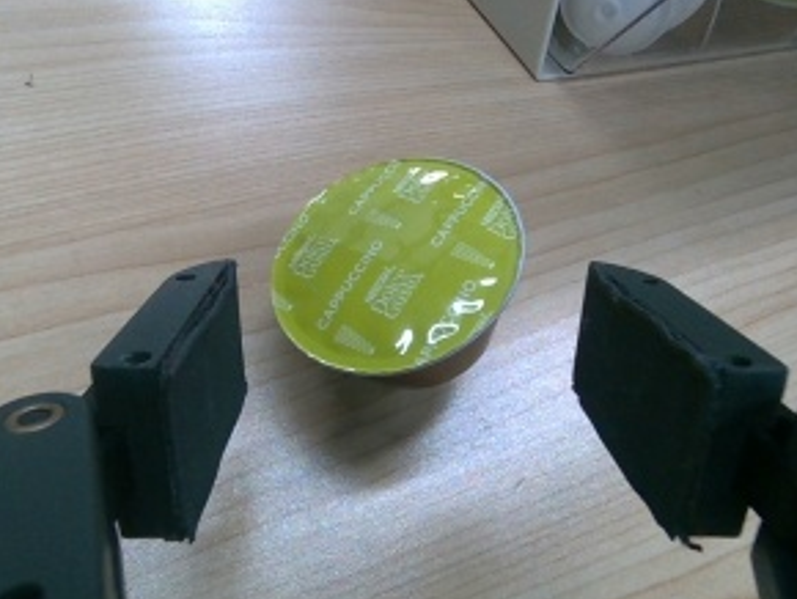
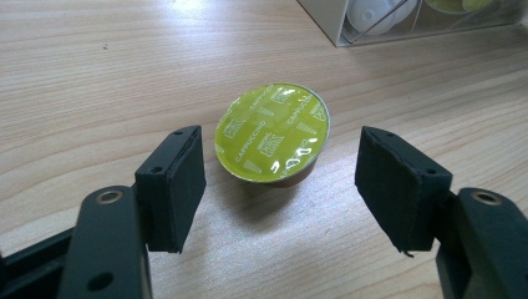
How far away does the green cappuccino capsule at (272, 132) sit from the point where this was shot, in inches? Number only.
4.7
